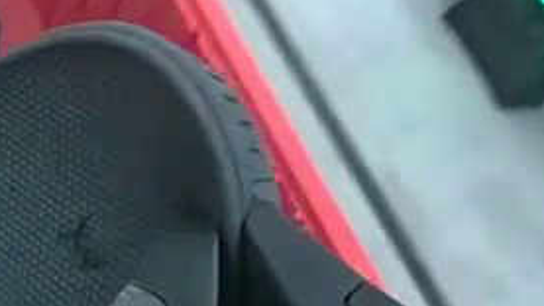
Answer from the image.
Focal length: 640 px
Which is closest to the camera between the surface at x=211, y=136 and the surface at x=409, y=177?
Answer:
the surface at x=211, y=136
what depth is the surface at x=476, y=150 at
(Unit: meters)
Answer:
around 2.24 meters
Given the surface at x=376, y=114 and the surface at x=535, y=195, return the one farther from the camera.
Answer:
the surface at x=535, y=195
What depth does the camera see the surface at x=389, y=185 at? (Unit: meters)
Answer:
around 1.92 meters
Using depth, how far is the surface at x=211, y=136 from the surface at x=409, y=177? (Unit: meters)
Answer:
around 1.93 meters
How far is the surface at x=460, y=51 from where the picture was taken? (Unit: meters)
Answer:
around 2.43 meters
